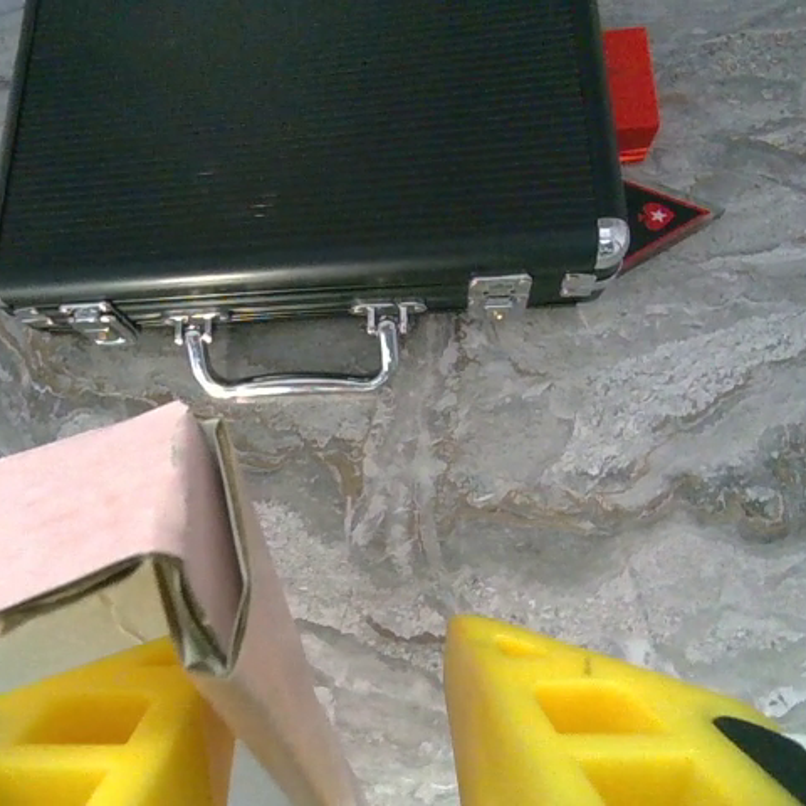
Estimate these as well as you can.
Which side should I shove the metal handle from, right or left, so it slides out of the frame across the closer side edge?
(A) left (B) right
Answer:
B
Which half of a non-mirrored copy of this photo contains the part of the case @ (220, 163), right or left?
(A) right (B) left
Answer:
B
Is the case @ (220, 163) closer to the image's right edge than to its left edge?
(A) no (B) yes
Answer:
A
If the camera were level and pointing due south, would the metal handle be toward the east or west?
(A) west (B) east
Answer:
B
